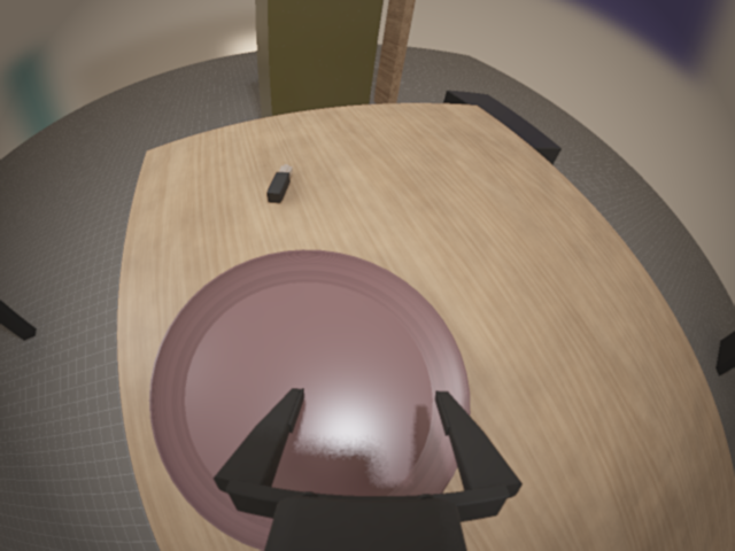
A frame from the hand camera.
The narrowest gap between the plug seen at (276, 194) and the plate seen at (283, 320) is 73 mm.
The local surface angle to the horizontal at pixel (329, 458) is 0 deg.
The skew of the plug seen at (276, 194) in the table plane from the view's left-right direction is 86 deg.
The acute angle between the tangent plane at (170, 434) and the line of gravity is 54 deg.
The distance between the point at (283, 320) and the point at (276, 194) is 123 mm.
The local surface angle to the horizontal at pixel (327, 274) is 34 deg.
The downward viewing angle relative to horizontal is 55 deg.
